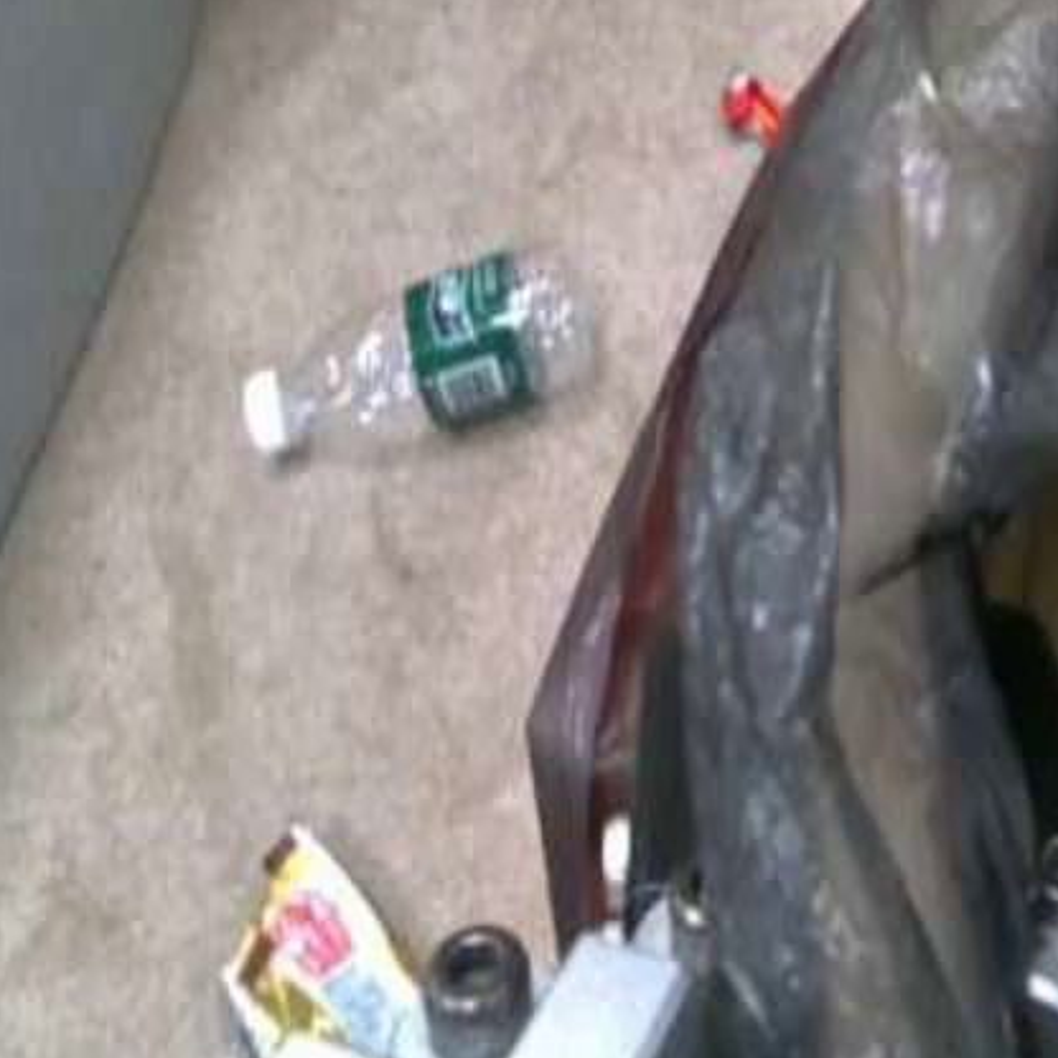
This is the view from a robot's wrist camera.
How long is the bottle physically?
0.190 meters.

